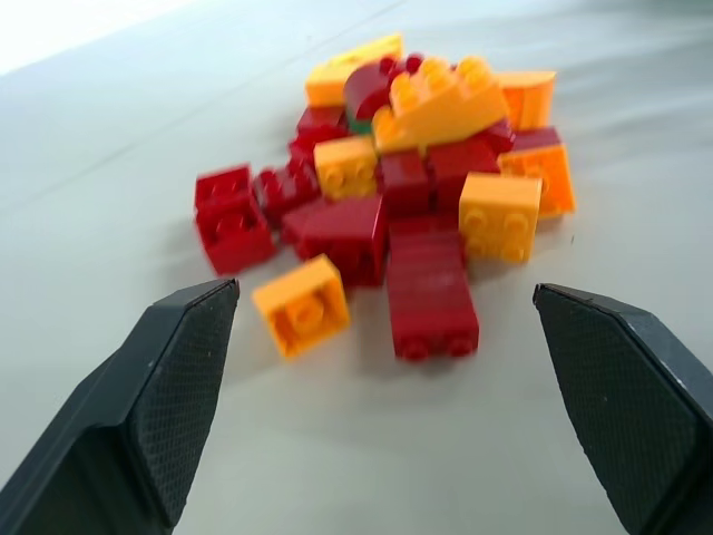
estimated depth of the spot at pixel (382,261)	0.184m.
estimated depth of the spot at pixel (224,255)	0.211m.
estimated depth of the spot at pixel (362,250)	0.172m.
